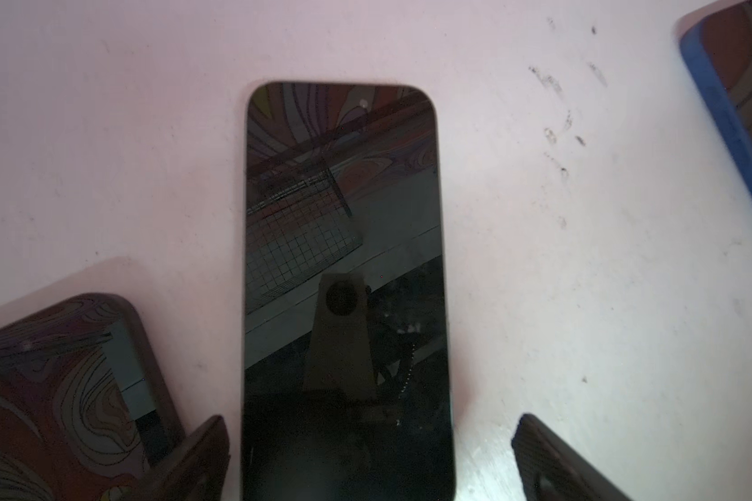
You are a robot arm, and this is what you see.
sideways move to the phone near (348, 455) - 7 mm left
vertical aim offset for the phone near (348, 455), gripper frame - 12 mm down
